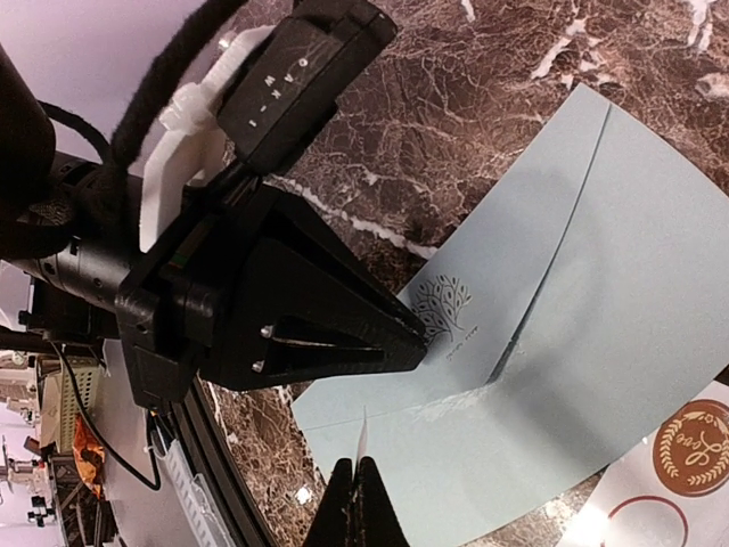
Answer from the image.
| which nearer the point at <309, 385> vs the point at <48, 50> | point at <309, 385> |
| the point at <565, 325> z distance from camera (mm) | 122 |
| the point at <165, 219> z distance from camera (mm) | 110 |
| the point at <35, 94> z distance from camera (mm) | 331 |
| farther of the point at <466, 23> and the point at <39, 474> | point at <39, 474> |
